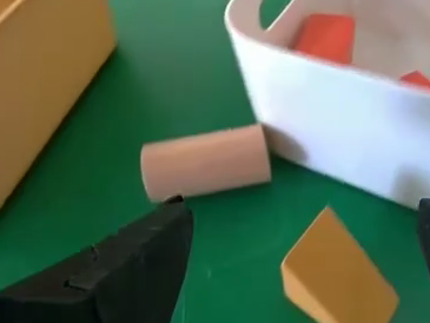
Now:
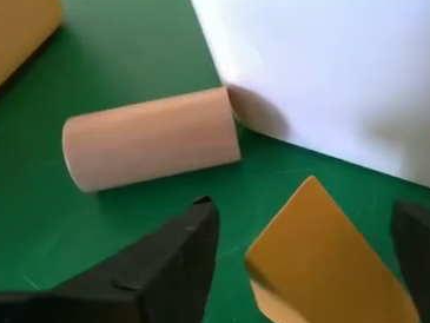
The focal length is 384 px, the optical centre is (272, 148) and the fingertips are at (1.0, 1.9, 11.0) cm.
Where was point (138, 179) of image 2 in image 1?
[193, 194]
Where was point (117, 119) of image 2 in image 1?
[180, 150]
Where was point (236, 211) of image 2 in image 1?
[266, 221]
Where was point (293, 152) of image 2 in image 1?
[310, 176]
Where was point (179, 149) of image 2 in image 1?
[226, 174]
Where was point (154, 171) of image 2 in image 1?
[206, 189]
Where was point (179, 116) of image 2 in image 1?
[227, 149]
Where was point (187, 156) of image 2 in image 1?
[232, 179]
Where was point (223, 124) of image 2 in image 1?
[260, 156]
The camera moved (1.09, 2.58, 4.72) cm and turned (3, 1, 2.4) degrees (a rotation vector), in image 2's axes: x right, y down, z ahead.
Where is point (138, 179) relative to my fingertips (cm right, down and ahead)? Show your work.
In image 1: (193, 194)
Lens distortion: small
With the camera's turn undone = (193, 194) rotated by (-3, -1, -2.4) degrees = (188, 218)
Parallax in x = 188 - 138 = 50 px
Pixels from centre = 188 - 272 = -84 px
Depth = (focal length * move right - pixels from centre * move ahead) / parallax = (384 * 1.09 - (-84) * 4.72) / 50 = (418.56 - (-396.48)) / 50 = 815.04 / 50 = 16.3 cm
Right of the camera = (x - centre x) * depth / focal length = (138 - 272) * 16.3 / 384 = -5.7 cm
Down from the camera = (y - centre y) * depth / focal length = (179 - 148) * 16.3 / 384 = 1.3 cm
Offset = (right, down, depth) - fingertips = (-5.7, 1.3, 16.3) - (1.0, 1.9, 11.0) = (-6.7, -0.6, 5.3) cm
Between the fingers? no
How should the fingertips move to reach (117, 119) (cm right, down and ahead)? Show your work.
In image 1: (180, 150)
Lens distortion: small
With the camera's turn undone = (180, 150) rotated by (-3, -1, -2.4) degrees = (173, 174)
Parallax in x = 173 - 117 = 56 px
Pixels from centre = 173 - 272 = -99 px
Depth = (focal length * move right - pixels from centre * move ahead) / parallax = (384 * 1.09 - (-99) * 4.72) / 56 = (418.56 - (-467.28)) / 56 = 885.84 / 56 = 15.8 cm
Right of the camera = (x - centre x) * depth / focal length = (117 - 272) * 15.8 / 384 = -6.4 cm
Down from the camera = (y - centre y) * depth / focal length = (119 - 148) * 15.8 / 384 = -1.2 cm
Offset = (right, down, depth) - fingertips = (-6.4, -1.2, 15.8) - (1.0, 1.9, 11.0) = (-7.4, -3.1, 4.8) cm
Between the fingers? no
